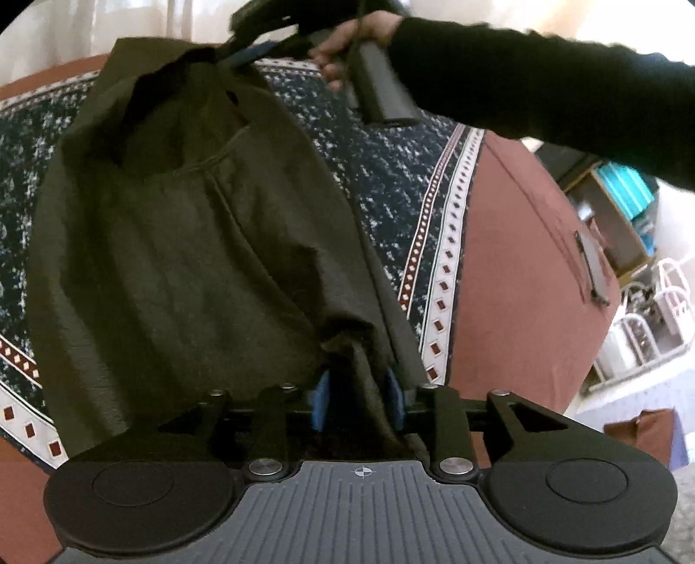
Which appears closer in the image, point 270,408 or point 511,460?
point 511,460

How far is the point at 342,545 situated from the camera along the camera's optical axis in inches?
1.50

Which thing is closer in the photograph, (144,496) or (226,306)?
(144,496)

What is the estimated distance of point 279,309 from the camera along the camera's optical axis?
0.161 meters

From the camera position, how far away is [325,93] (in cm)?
34.9

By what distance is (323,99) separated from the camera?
34.1 cm

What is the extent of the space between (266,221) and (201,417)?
128 mm

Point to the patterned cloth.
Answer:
(391, 142)

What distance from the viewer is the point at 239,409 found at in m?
0.086

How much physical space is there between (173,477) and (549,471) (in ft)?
0.245

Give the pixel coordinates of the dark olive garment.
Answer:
(183, 242)

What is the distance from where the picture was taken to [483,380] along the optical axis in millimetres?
254

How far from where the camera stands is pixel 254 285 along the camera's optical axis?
6.36 inches

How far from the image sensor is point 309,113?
31.6 cm

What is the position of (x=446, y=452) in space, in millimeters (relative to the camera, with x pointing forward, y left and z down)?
(62, -20, 34)

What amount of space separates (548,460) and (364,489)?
0.039 m

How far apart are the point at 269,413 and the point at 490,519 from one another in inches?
2.41

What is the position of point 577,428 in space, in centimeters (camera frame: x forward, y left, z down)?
(6.2, -5.6, 3.4)

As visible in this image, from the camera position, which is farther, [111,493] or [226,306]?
[226,306]
